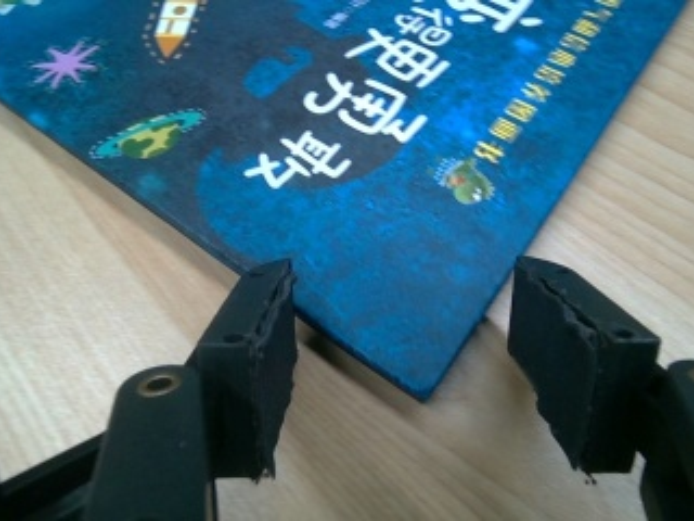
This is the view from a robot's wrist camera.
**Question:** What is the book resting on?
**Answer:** A light wooden surface.

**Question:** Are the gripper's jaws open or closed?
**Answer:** They are open.

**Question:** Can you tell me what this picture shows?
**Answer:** A corner of a dark blue book with white Chinese characters and small colourful drawings lies on a light wooden surface, with two black gripper fingers in front of it.

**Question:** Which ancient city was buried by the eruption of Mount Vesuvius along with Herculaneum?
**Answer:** Pompeii.

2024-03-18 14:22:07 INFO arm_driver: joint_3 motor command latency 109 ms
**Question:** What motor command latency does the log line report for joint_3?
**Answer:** The log line reports a latency of 109 ms.

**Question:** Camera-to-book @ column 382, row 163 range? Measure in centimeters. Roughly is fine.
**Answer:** Depth: 12 cm.

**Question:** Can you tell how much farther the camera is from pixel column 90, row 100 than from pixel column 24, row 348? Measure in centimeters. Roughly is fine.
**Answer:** Approximately 3 cm.

